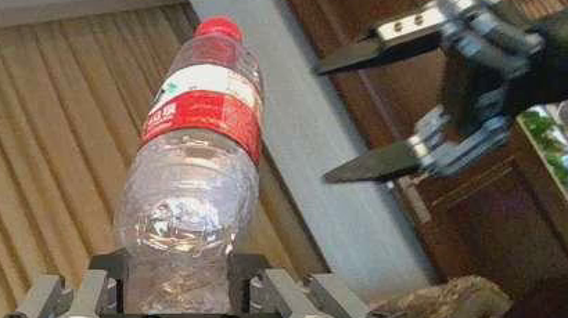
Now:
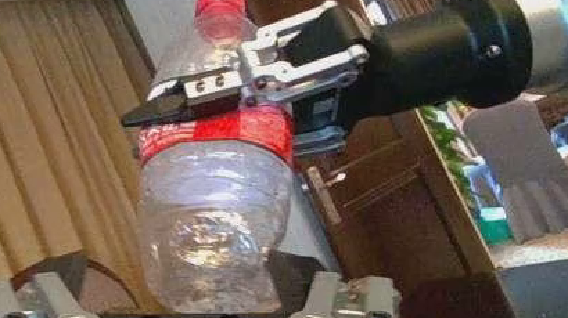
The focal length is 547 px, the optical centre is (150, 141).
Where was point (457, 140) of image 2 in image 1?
[553, 129]
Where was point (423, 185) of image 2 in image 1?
[519, 179]
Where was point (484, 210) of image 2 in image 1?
out of view
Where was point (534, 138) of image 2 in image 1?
out of view
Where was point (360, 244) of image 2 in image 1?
[453, 242]
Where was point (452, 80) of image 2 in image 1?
out of view
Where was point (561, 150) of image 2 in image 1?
out of view
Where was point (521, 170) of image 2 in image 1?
out of view
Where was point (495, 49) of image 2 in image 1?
out of view
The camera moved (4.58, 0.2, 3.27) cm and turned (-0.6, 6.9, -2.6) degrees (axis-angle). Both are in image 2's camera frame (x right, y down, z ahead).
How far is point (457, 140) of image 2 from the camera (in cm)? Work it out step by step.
Same point in image 1: (553, 129)
Lens distortion: small
Without the rotation = (553, 129) rotated by (0.6, -6.9, 2.6) degrees = (460, 140)
Parallax in x = 460 - 457 = 3 px, too small to triangulate
Depth ~ 243.0 cm
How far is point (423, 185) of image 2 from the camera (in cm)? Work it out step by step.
Same point in image 1: (519, 179)
Lens distortion: small
Without the rotation = (519, 179) rotated by (0.6, -6.9, 2.6) degrees = (428, 185)
Parallax in x = 428 - 423 = 5 px, too small to triangulate
Depth ~ 242.6 cm
